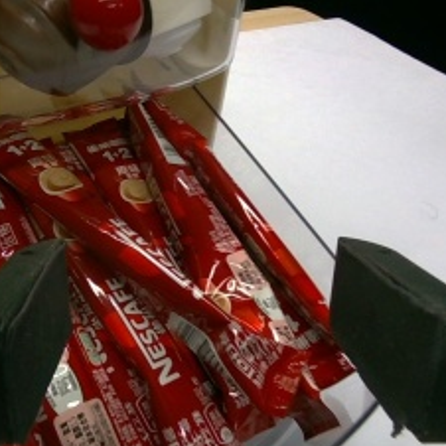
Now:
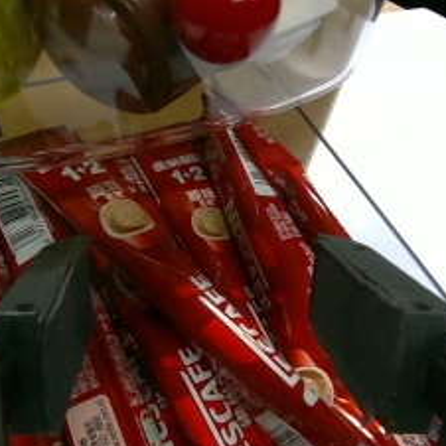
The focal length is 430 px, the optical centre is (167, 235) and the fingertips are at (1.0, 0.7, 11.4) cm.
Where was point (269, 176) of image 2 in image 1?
[180, 150]
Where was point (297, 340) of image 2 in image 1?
[204, 271]
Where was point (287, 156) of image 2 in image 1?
[195, 134]
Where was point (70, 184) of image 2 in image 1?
[14, 158]
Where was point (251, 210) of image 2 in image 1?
[164, 175]
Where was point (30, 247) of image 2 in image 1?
out of view
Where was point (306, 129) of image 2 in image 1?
[209, 111]
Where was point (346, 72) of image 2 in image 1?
[228, 60]
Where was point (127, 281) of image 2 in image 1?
[64, 230]
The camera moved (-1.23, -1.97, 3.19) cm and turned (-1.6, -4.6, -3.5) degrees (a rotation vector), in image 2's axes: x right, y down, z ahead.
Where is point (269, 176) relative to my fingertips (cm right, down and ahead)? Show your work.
Match in image 1: (180, 150)
Lens distortion: small
Corrected for the turn = (180, 150) rotated by (1.6, 4.6, 3.5) degrees = (220, 139)
Parallax in x = 220 - 269 = -49 px
Pixels from centre = 220 - 167 = 53 px
Depth = (focal length · move right - pixels from centre · move ahead) / parallax = (430 · (-1.23) - 53 · 3.19) / (-49) = (-528.9 - 169.07) / (-49) = -697.97 / (-49) = 14.2 cm
Right of the camera = (x - centre x) · depth / focal length = (269 - 167) · 14.2 / 430 = 3.4 cm
Down from the camera = (y - centre y) · depth / focal length = (176 - 235) · 14.2 / 430 = -1.9 cm
From the fingertips = (right, down, depth) - fingertips = (3.4, -1.9, 14.2) - (1.0, 0.7, 11.4) = (2.4, -2.6, 2.8) cm
If I closed now, would that point be between the fingertips? no
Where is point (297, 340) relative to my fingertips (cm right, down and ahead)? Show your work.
Match in image 1: (204, 271)
Lens distortion: small
Corrected for the turn = (204, 271) rotated by (1.6, 4.6, 3.5) degrees = (237, 263)
Parallax in y = 263 - 340 = -77 px
Pixels from centre = 263 - 235 = 28 px
Depth = (focal length · move down - pixels from centre · move ahead) / parallax = (430 · (-1.97) - 28 · 3.19) / (-77) = (-847.1 - 89.32) / (-77) = -936.42 / (-77) = 12.2 cm
Right of the camera = (x - centre x) · depth / focal length = (297 - 167) · 12.2 / 430 = 3.7 cm
Down from the camera = (y - centre y) · depth / focal length = (340 - 235) · 12.2 / 430 = 3.0 cm
From the fingertips = (right, down, depth) - fingertips = (3.7, 3.0, 12.2) - (1.0, 0.7, 11.4) = (2.7, 2.3, 0.8) cm
If I closed now, would that point be between the fingertips? no
